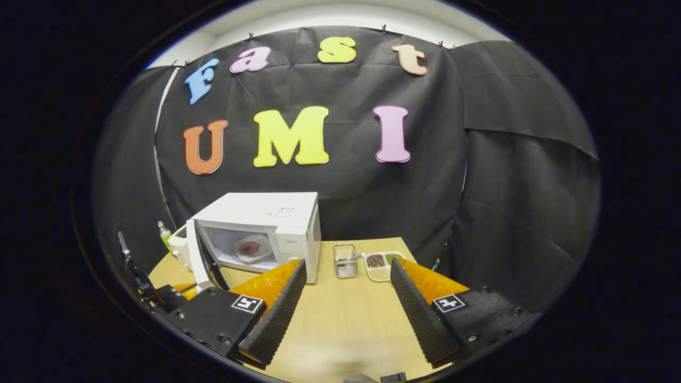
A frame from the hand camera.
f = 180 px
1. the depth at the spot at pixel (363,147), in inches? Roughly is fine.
Around 28 in
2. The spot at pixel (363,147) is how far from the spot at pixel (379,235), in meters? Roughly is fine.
Around 0.51 m
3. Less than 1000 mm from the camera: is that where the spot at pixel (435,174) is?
Yep
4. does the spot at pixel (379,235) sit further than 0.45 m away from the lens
Yep
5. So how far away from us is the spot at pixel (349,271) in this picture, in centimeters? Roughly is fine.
Around 52 cm
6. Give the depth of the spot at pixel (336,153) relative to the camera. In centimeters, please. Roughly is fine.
Around 71 cm
